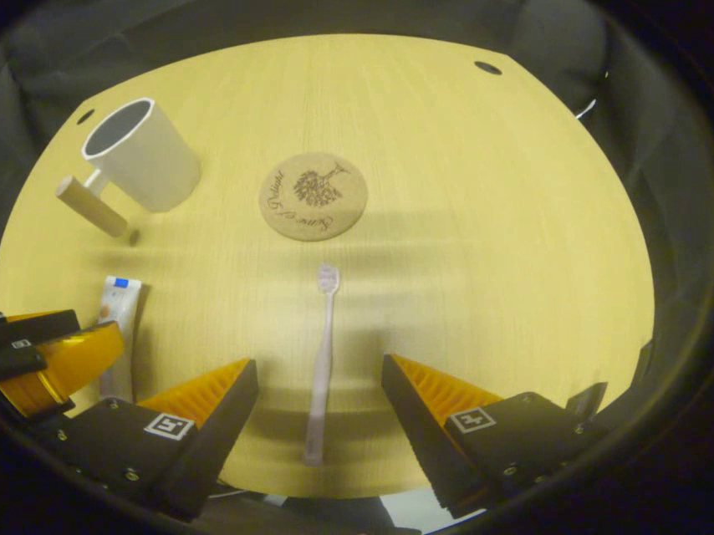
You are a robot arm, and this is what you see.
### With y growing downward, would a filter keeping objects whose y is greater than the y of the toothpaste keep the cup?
no

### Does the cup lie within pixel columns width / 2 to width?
no

